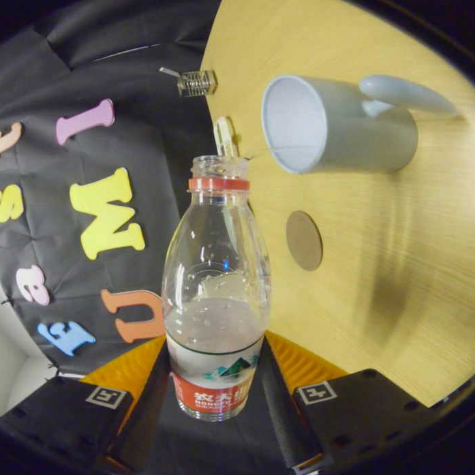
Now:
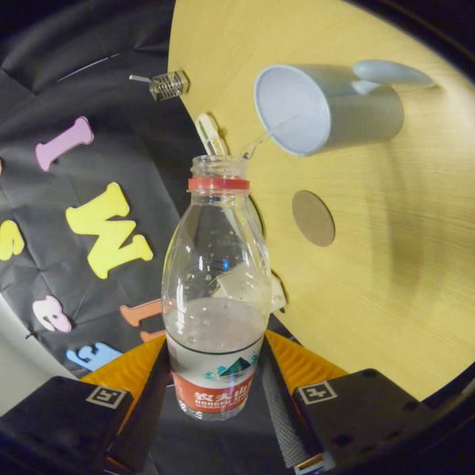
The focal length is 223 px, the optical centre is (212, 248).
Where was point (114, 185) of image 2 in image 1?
[122, 170]
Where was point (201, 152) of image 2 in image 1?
[210, 154]
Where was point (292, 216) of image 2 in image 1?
[284, 235]
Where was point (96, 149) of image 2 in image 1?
[114, 133]
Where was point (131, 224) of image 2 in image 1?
[130, 211]
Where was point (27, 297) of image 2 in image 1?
[13, 263]
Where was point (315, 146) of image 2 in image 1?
[308, 165]
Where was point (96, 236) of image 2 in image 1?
[94, 217]
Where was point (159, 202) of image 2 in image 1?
[162, 195]
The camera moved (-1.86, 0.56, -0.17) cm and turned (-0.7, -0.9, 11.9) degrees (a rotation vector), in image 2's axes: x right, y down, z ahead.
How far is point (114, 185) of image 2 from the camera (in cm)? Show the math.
Match in image 1: (122, 170)
Lens distortion: too large to triangulate
Depth by eye ≈ 75.5 cm
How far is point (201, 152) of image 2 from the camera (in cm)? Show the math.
Match in image 1: (210, 154)
Lens distortion: too large to triangulate
Depth by eye ≈ 74.3 cm
